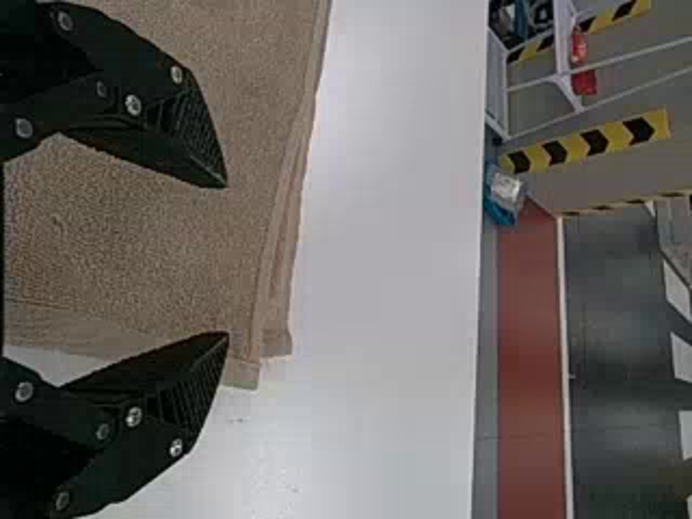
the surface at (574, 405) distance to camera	112 in
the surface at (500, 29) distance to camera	103 in
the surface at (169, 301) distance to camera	10 in
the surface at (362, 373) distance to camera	14 in
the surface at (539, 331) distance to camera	101 in
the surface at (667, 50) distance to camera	74 in
